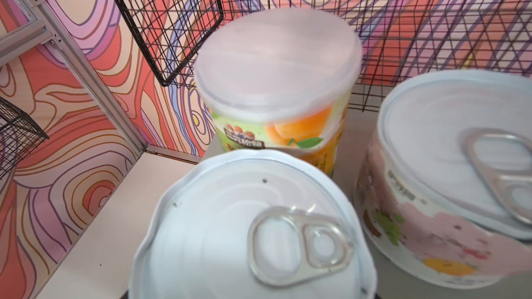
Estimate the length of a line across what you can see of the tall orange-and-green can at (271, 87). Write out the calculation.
Real span: about 7.4 cm
Endpoints: (258, 148), (290, 7)
Apparent span = sqrt((290 - 258)^2 + (148 - 7)^2) = 145 px
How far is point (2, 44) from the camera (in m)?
0.413
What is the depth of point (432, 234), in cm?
8.4
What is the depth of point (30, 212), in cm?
51.7
